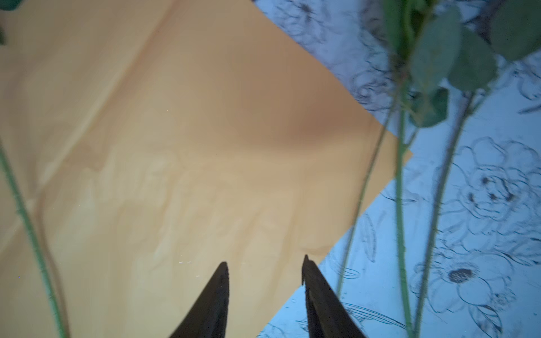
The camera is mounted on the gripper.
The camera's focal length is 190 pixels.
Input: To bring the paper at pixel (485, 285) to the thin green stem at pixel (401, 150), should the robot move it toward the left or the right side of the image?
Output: left
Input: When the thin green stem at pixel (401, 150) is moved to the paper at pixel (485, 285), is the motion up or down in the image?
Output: down
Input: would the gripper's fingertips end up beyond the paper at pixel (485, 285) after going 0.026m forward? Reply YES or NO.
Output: NO
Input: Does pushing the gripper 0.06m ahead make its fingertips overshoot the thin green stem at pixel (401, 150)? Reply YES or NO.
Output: NO
